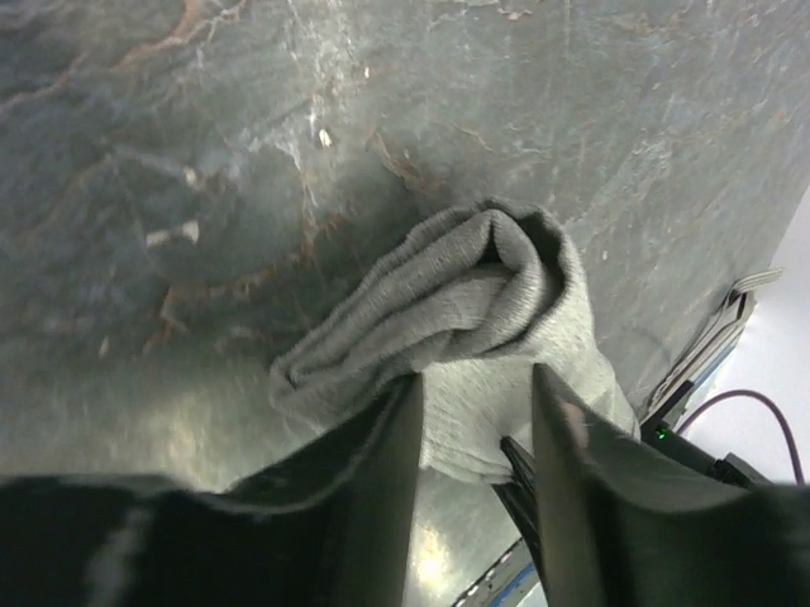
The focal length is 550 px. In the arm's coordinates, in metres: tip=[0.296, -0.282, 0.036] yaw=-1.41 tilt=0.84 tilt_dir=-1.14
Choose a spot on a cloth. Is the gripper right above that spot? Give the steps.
Cloth: pixel (466, 309)
Where the gripper would land: (409, 331)
Error right in the image ≈ 0.000 m
Error up in the image ≈ 0.021 m
Image right, in the arm's axes = (cos(yaw), sin(yaw)) = (cos(-1.41), sin(-1.41)) = (0.160, -0.987)
Image up, in the arm's axes = (-sin(yaw), cos(yaw)) = (0.987, 0.160)
Move = error right × image right + error up × image up = 0.000 × (0.160, -0.987) + 0.021 × (0.987, 0.160) = (0.021, 0.003) m
New position = tip + move = (0.296, -0.282) + (0.021, 0.003) = (0.317, -0.279) m
Length of the move = √(0.021² + 0.003²) = 0.021 m
Lined up (within 0.02 m)? 0.021 ≥ 0.02, so no
